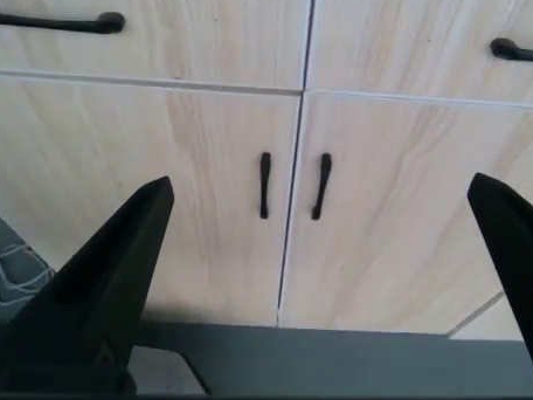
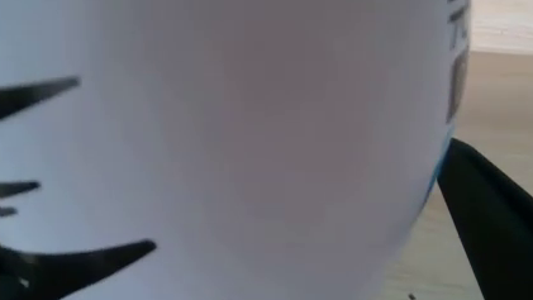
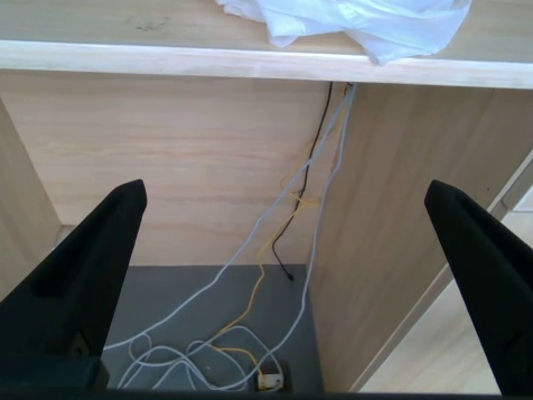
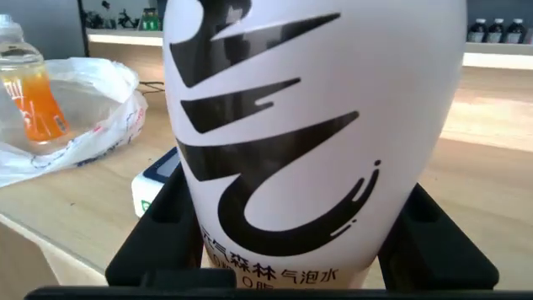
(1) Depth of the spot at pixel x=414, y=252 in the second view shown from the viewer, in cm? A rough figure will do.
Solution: 22 centimetres
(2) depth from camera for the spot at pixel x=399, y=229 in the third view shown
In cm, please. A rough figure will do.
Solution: 60 centimetres
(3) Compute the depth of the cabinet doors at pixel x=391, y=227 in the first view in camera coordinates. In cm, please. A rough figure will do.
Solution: 66 centimetres
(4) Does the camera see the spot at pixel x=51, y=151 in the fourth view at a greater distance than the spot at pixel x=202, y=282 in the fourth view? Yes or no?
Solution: Yes
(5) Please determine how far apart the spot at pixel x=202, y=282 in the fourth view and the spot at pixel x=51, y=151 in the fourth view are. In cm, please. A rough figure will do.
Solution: 61 centimetres
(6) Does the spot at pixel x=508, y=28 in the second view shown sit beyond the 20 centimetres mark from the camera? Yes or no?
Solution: Yes
